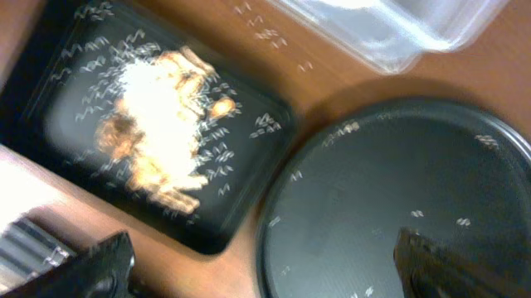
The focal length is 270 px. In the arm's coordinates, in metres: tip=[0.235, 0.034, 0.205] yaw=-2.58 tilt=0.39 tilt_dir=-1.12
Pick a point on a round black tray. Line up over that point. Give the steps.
Round black tray: at (417, 165)
Going straight down, the gripper lands at: (256, 165)
Error right in the image ≈ 0.189 m
Error up in the image ≈ 0.000 m
Image right, in the arm's axes = (cos(yaw), sin(yaw)) = (cos(-2.58), sin(-2.58)) = (-0.846, -0.533)
Image up, in the arm's axes = (-sin(yaw), cos(yaw)) = (0.533, -0.846)
Move = error right × image right + error up × image up = 0.189 × (-0.846, -0.533) + 0.000 × (0.533, -0.846) = (-0.160, -0.101) m
Target = tip + move = (0.235, 0.034) + (-0.160, -0.101) = (0.075, -0.067) m
Length of the move = √((-0.160)² + (-0.101)²) = 0.189 m
Lined up already (within 0.02 m)? 0.189 ≥ 0.02, so no
